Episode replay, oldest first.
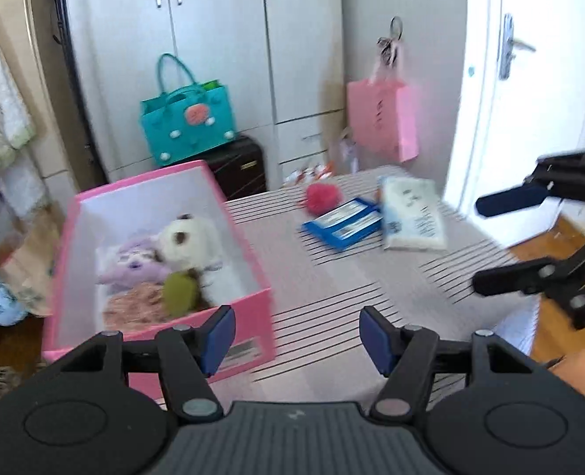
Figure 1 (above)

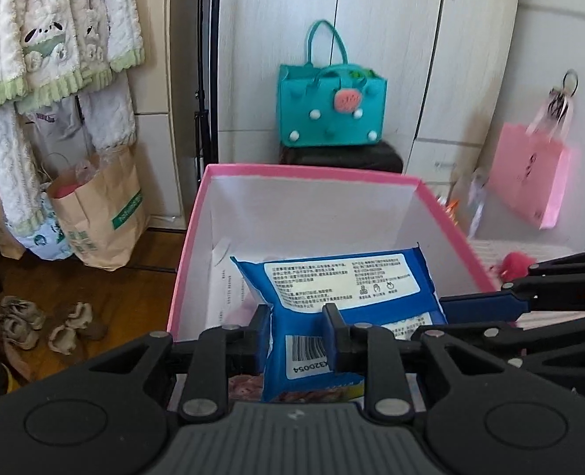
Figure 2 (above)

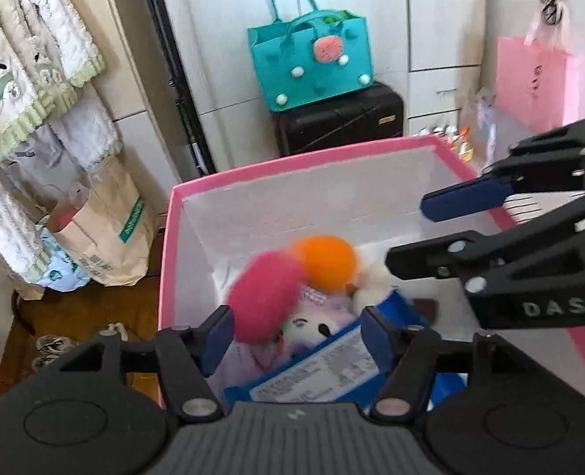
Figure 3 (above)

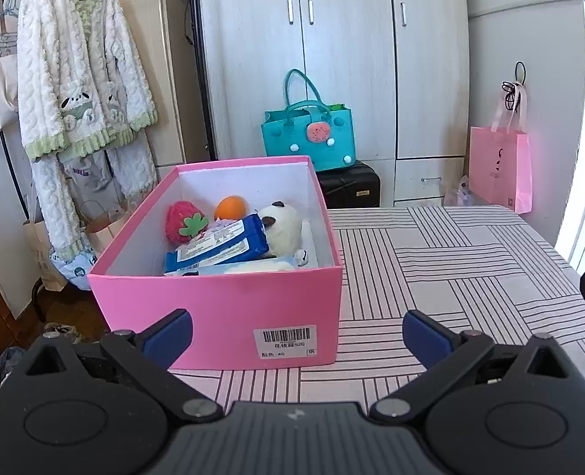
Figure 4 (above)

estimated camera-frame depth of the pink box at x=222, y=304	23.8 cm.
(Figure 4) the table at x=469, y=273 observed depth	38.5 cm.
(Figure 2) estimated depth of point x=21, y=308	88.9 cm.
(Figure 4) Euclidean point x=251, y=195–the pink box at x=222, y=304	28.6 cm.
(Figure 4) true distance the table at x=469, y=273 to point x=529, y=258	12.3 cm.
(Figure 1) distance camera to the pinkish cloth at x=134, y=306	34.8 cm.
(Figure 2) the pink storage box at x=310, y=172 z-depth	29.3 cm.
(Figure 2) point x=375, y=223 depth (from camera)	33.1 cm.
